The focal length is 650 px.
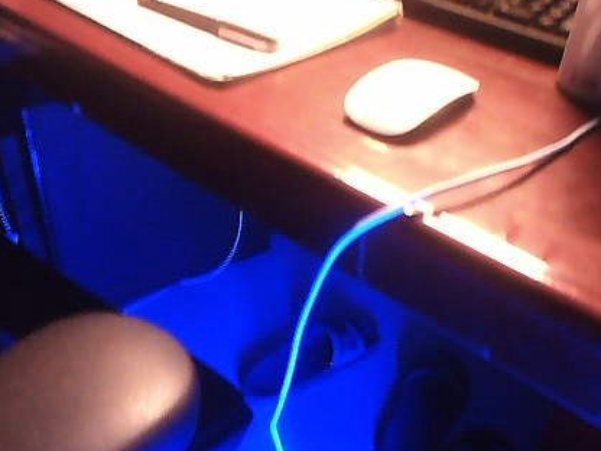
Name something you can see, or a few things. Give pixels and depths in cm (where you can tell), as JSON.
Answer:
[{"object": "chair armrest", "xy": [29, 430], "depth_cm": 28.4}, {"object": "cable", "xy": [312, 298]}]

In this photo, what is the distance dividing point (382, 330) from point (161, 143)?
919mm

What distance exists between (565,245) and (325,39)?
0.874 ft

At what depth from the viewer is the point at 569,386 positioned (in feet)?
1.01

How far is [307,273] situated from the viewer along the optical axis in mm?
1407

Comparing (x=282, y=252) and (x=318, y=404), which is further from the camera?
(x=282, y=252)

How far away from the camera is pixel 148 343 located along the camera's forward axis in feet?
1.10

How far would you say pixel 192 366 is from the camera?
1.117 feet

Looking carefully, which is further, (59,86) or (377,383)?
(377,383)

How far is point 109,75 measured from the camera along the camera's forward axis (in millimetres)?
483

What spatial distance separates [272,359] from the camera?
3.980 ft

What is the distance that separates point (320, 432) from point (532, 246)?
2.830ft

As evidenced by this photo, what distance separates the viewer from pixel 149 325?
0.35 m

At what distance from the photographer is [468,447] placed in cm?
108.1

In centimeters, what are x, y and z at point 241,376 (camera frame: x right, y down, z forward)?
(-10.3, 26.9, 119.0)

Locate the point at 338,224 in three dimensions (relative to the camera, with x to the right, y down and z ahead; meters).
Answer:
(0.022, 0.000, 0.378)

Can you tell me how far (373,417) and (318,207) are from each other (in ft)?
2.77
